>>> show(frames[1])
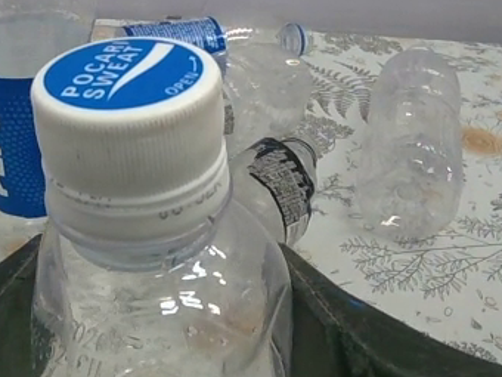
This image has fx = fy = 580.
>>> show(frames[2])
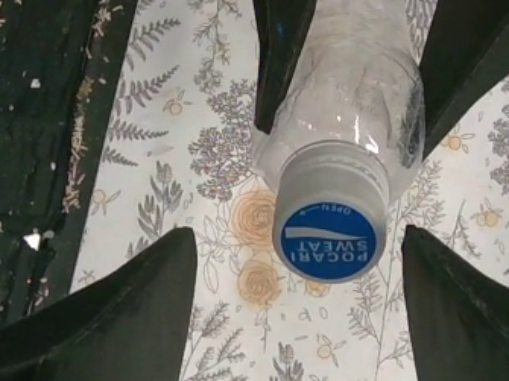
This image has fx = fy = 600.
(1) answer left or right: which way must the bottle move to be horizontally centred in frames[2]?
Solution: left
